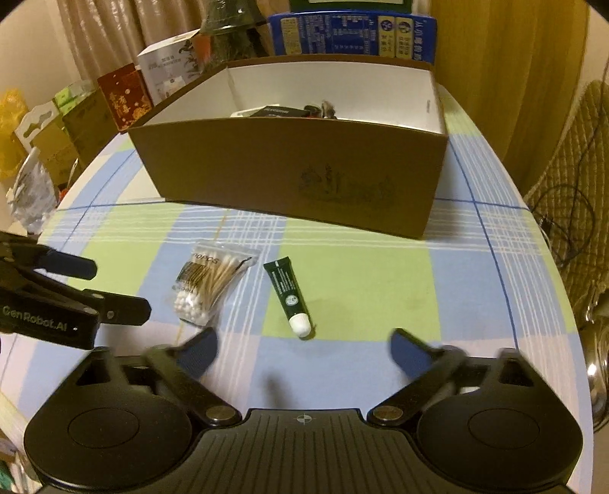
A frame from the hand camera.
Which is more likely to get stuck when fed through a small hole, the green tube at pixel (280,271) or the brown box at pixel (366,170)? the brown box
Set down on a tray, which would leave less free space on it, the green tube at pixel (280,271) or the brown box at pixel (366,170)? the brown box
